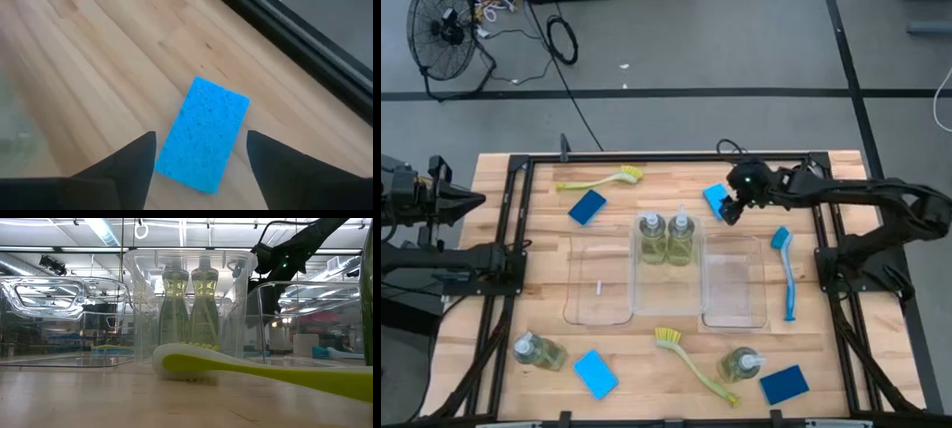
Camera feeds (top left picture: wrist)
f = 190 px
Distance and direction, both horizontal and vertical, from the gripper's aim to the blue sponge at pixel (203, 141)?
About 0.7cm to the right and 4.0cm down.
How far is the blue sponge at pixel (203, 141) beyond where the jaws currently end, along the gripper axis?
Estimated 6.1cm.
